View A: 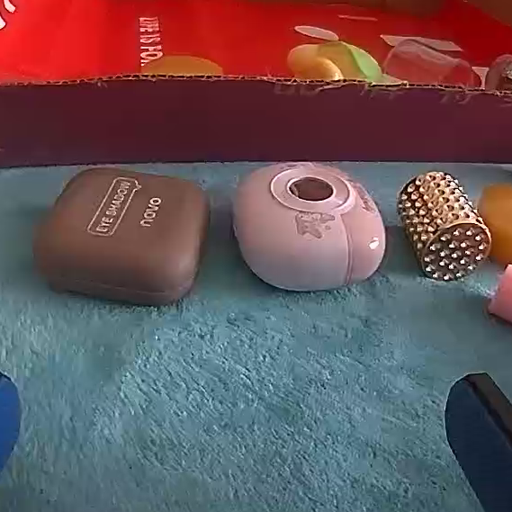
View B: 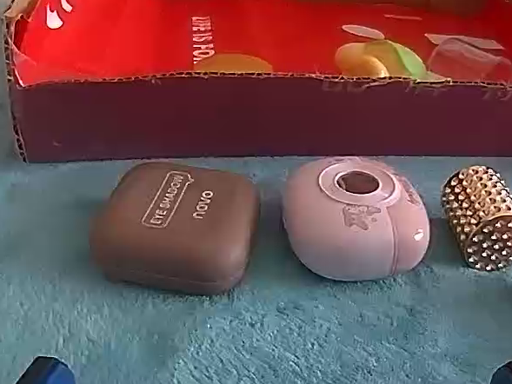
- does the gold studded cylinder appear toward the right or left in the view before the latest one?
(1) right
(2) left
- 1
